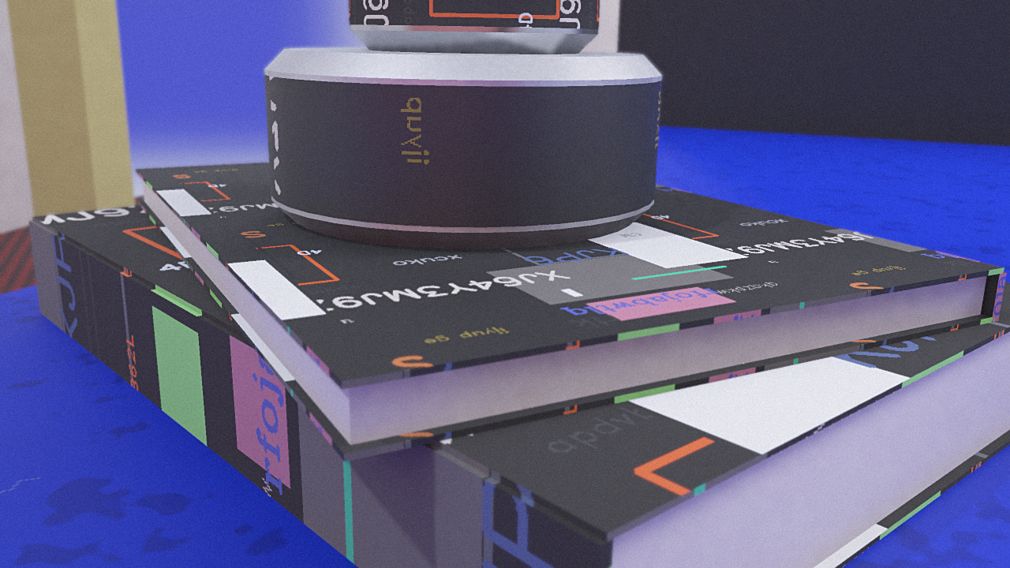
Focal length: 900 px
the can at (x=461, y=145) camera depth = 6.2 inches
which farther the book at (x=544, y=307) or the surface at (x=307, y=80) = the surface at (x=307, y=80)
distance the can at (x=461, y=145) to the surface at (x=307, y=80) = 1.3 inches
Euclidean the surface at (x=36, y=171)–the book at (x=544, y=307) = 93.4 inches
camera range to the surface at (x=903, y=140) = 27.8 inches
